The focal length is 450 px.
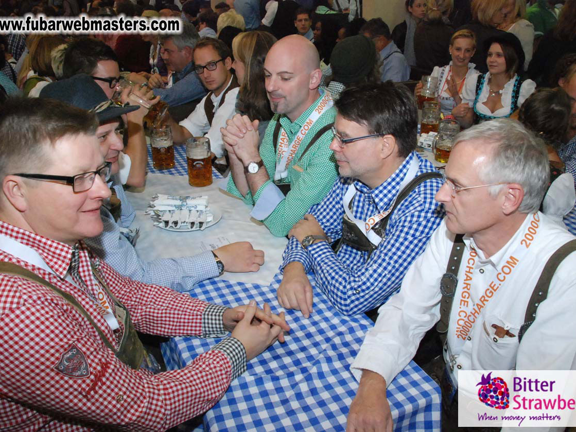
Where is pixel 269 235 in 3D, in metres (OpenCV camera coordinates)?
(-0.09, 0.09, 2.20)

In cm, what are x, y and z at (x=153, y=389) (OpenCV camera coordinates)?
(-35, 45, 119)

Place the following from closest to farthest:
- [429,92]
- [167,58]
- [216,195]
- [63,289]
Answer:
[63,289]
[216,195]
[429,92]
[167,58]

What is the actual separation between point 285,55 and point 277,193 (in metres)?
0.81

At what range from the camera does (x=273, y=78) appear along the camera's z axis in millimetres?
2519

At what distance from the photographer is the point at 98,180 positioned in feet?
4.08

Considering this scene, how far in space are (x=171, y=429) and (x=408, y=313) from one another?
92 cm

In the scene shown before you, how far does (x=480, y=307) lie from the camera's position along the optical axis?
1.49 meters

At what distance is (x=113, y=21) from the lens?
6.79m

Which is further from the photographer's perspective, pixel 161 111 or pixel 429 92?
pixel 429 92

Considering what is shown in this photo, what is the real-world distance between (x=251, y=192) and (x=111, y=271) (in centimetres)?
94

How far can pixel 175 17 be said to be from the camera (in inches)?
281

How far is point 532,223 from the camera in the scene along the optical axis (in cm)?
138

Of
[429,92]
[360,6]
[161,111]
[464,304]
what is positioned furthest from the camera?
[360,6]

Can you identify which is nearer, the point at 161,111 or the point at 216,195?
the point at 216,195

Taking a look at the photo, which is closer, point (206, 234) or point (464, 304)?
point (464, 304)

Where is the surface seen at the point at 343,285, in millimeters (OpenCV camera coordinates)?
(199, 251, 1642)

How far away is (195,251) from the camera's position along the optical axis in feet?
6.63

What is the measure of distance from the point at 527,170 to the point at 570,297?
1.21 ft

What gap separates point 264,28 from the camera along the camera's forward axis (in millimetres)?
7194

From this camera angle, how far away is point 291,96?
2.48 metres

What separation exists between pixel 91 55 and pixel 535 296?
8.74ft

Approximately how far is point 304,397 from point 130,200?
1.60m
